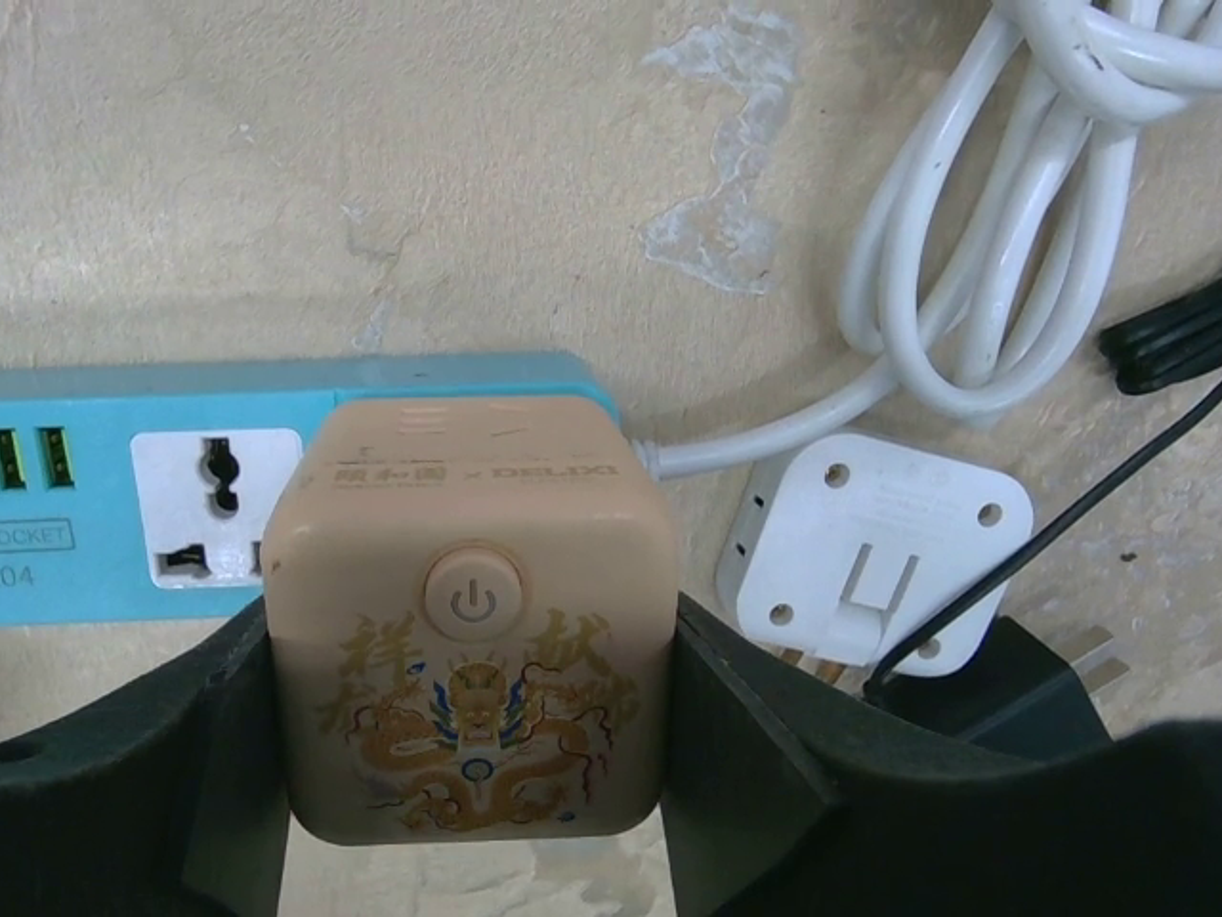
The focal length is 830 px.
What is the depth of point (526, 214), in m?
0.182
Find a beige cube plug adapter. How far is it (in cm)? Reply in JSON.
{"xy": [470, 545], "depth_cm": 10.7}
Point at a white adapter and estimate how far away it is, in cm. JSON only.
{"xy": [875, 524], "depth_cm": 19.2}
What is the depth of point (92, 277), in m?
0.181
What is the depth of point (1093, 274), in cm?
15.8
